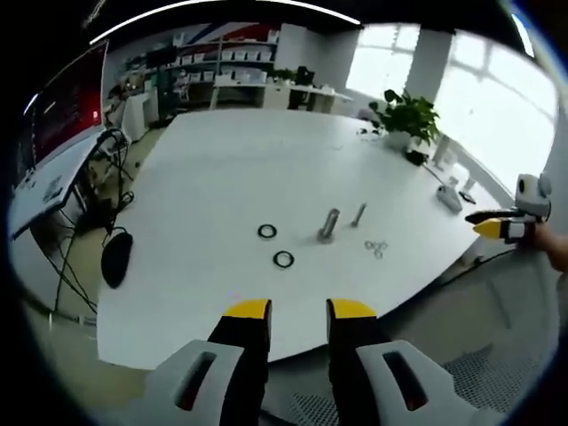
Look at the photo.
The camera's distance to the spot at column 161, row 289 comes out to 0.22 meters.
The spot at column 193, row 292 has a depth from the camera of 0.24 meters.
From the viewpoint of this photo, the spot at column 318, row 119 is 1.02 meters away.
Between the spot at column 349, row 98 and the spot at column 162, row 148, the lens is nearest to the spot at column 162, row 148.
The distance between the lens and the spot at column 450, row 156 is 1.12 meters.
As the crow flies, the spot at column 450, row 156 to the spot at column 312, row 161 is 1.38 meters.
The camera sees the spot at column 312, row 161 at a depth of 0.59 meters.
distance from the spot at column 193, row 292 to the spot at column 162, row 148 is roughly 0.57 meters
